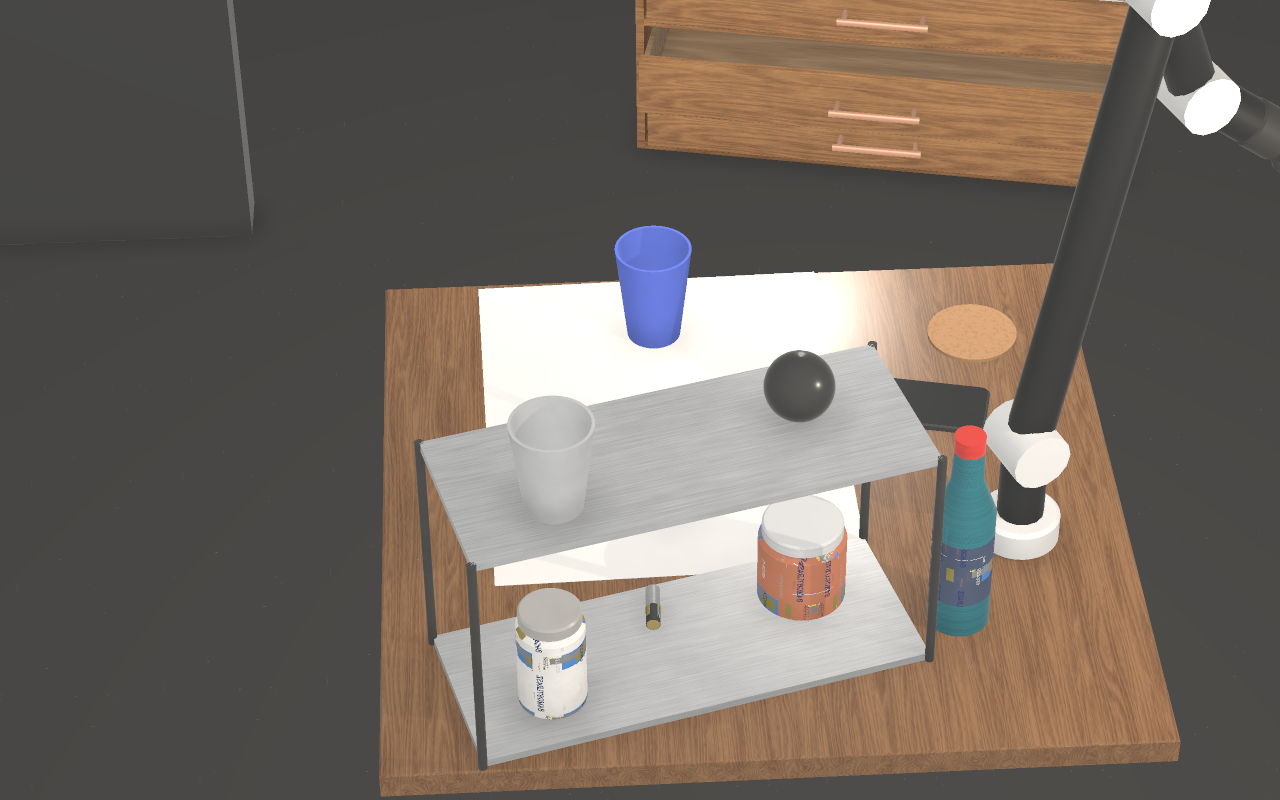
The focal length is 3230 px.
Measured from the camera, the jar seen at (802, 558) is 10 ft away.
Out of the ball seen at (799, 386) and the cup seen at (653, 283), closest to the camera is the ball.
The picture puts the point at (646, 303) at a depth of 11 ft.
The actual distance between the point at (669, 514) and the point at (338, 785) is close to 4 ft.
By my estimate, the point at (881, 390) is 10 ft from the camera.
